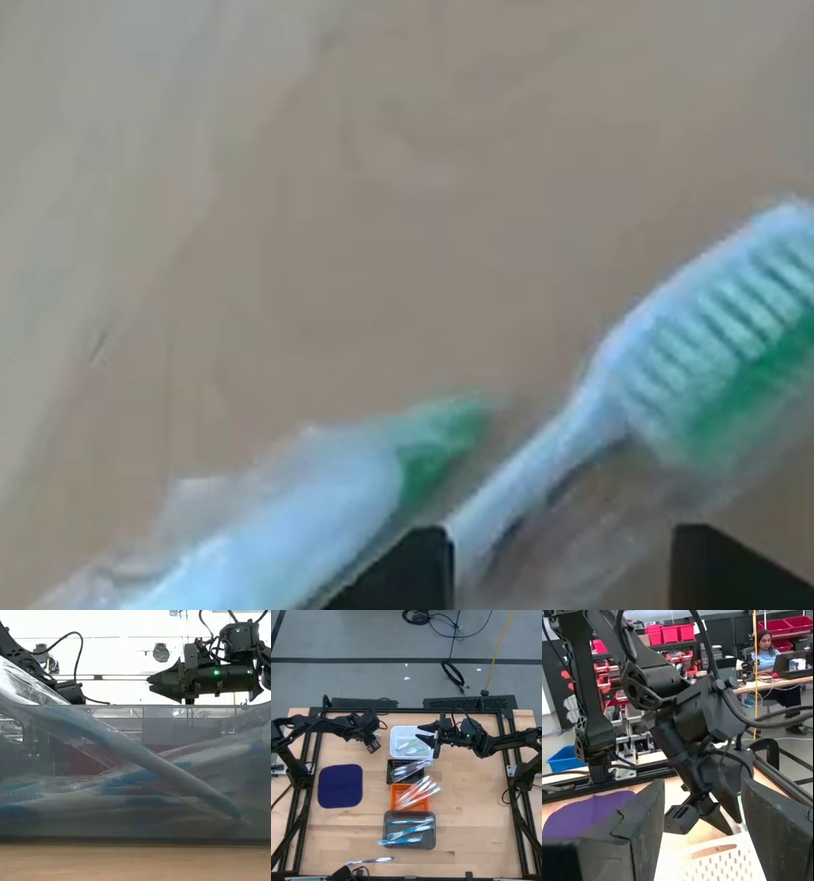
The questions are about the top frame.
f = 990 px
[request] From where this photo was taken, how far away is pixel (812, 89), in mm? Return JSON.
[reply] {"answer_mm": 109}
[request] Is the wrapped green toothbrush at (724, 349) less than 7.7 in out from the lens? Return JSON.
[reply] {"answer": true}
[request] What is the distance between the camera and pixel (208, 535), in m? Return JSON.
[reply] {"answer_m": 0.117}
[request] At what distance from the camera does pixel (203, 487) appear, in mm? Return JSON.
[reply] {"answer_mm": 116}
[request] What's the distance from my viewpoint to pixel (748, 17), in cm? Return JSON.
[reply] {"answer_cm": 11.2}
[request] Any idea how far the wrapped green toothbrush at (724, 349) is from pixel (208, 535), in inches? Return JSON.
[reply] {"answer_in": 2.5}
